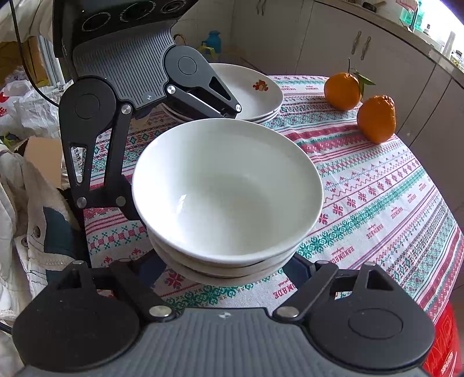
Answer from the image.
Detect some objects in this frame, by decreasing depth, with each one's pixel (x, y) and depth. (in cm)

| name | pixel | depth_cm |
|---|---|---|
| blue plastic bottle | [213, 41] | 135.2 |
| cardboard box | [46, 154] | 57.9 |
| orange fruit | [342, 90] | 33.7 |
| white plate | [259, 97] | 31.9 |
| orange fruit | [376, 117] | 29.0 |
| white plate | [190, 274] | 9.9 |
| white plate | [217, 271] | 9.3 |

